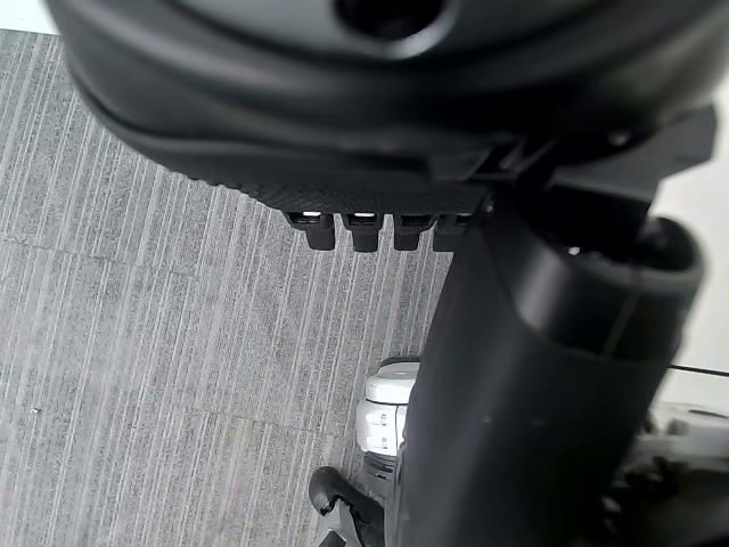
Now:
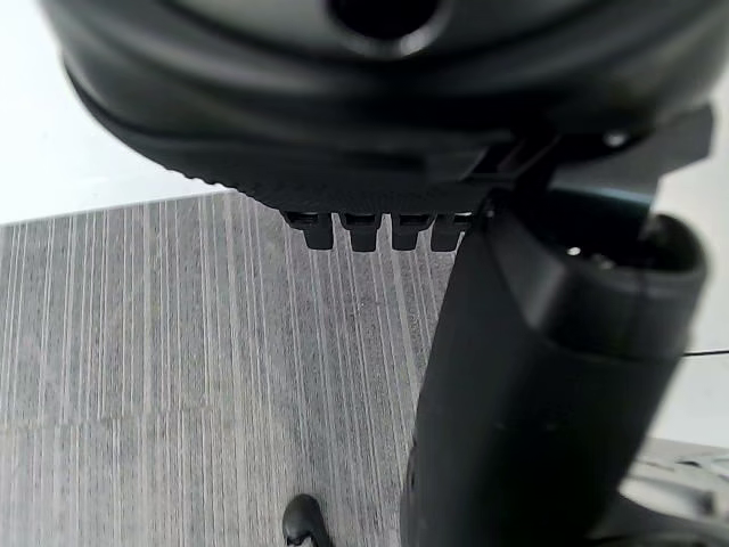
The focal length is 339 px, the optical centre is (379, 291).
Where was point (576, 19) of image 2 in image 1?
on the gripper
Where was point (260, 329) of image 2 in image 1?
[264, 220]
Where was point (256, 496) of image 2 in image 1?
[220, 366]
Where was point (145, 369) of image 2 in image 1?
[146, 221]
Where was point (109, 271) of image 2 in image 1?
hidden
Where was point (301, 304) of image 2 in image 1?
hidden
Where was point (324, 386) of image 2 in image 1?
[309, 292]
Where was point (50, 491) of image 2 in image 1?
[33, 304]
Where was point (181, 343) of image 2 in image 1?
[186, 208]
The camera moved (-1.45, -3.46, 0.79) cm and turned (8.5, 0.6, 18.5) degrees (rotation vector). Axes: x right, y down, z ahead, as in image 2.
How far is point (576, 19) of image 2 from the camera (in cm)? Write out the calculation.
Match in image 1: it moves with the camera, so can't triangulate
Depth by eye ≈ 4.4 cm
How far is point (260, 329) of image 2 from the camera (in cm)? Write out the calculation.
Match in image 1: (264, 220)
Lens distortion: small
Corrected for the turn = (264, 220) rotated by (-8.5, -0.6, -18.5) degrees = (253, 310)
Shift in y = 310 - 329 = -19 px
Pixels from centre = 310 - 291 = 19 px
Depth = (focal length × move down - pixels from centre × move ahead) / shift = (339 × (-3.46) - 19 × 0.79) / (-19) = (-1172.94 - 15.01) / (-19) = -1187.95 / (-19) = 62.5 cm
